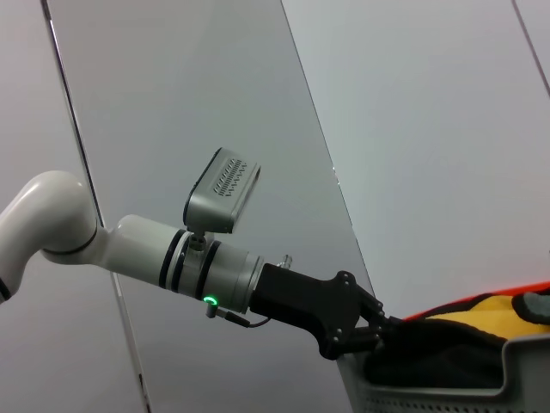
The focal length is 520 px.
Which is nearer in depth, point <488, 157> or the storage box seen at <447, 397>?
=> the storage box seen at <447, 397>
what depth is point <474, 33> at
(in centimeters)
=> 63.3 centimeters
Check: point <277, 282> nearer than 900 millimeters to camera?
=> yep
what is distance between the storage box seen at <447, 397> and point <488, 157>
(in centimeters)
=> 33.7 centimeters
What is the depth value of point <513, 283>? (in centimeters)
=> 63.3 centimeters
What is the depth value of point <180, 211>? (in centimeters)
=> 80.2 centimeters
